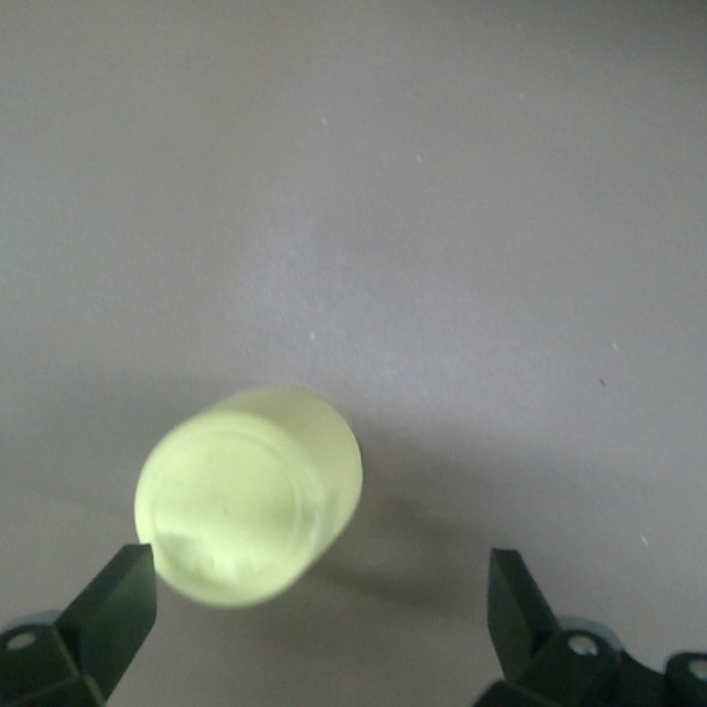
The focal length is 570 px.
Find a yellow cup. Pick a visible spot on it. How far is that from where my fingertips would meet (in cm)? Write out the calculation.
Where the fingertips would meet: at (327, 563), depth ≈ 16.4 cm
Yellow cup: at (248, 489), depth ≈ 16.1 cm
Ahead = object depth − fingertip depth = 16.1 − 16.4 = -0.3 cm
Right of the fingertips ≈ -2.2 cm
Down from the fingertips ≈ -2.2 cm
Total distance = √(ahead² + right² + down²) = √((-0.3)² + (-2.2)² + (-2.2)²) = 3.1 cm
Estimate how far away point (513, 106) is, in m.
0.256
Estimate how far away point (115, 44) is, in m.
0.264
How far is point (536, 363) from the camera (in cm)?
24.6
